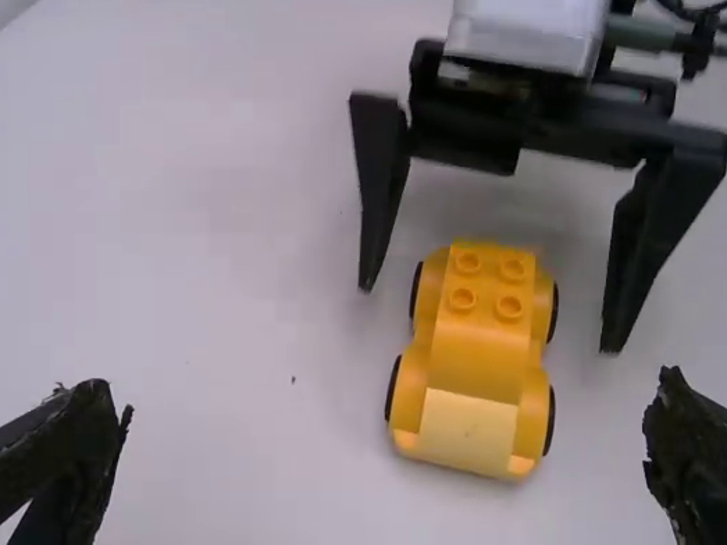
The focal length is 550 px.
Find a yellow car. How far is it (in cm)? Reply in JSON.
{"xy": [476, 344], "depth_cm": 18.6}
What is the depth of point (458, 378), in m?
0.19
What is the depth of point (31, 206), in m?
0.31
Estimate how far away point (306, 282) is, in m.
0.27
